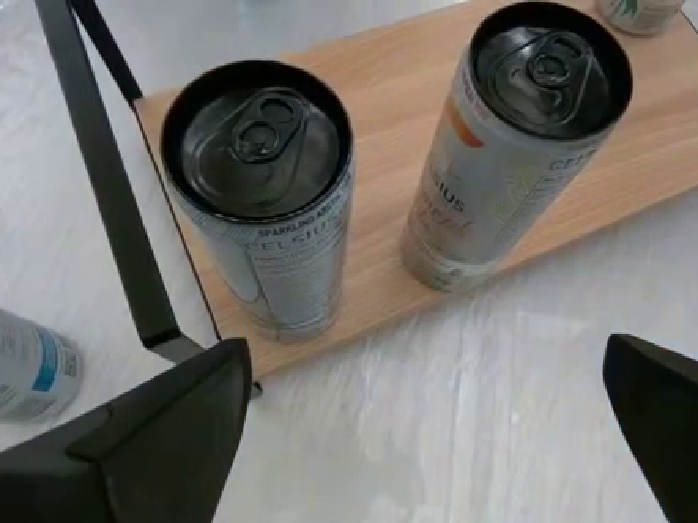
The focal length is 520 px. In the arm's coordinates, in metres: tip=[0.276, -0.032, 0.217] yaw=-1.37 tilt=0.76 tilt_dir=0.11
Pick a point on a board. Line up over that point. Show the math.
Board: pixel (378, 192)
Where the gripper would land: (365, 458)
Error right in the picture ≈ 0.001 m
Error up in the picture ≈ 0.148 m
Picture right, in the arm's axes = (cos(yaw), sin(yaw)) = (cos(-1.37), sin(-1.37)) = (0.199, -0.980)
Picture up, in the arm's axes = (-sin(yaw), cos(yaw)) = (0.980, 0.199)
Move = error right × picture right + error up × picture up = 0.001 × (0.199, -0.980) + 0.148 × (0.980, 0.199) = (0.145, 0.028) m
Target = tip + move = (0.276, -0.032) + (0.145, 0.028) = (0.421, -0.004) m
Distance to move = √(0.145² + 0.028²) = 0.148 m
Lined up before moving (within 0.02 m)? 0.148 ≥ 0.02, so no
